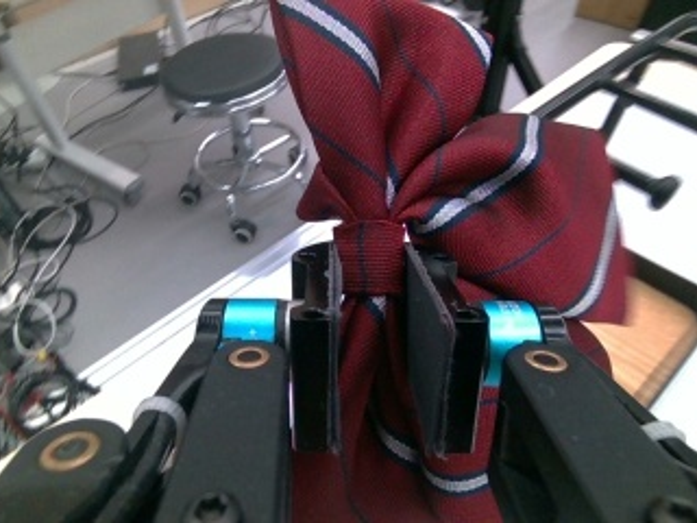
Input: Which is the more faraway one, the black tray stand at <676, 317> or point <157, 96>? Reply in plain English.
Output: Point <157, 96>, I'd say.
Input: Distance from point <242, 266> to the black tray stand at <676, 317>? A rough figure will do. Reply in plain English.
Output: It comes to 101 centimetres.
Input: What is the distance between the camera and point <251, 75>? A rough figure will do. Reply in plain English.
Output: 104 centimetres from the camera.
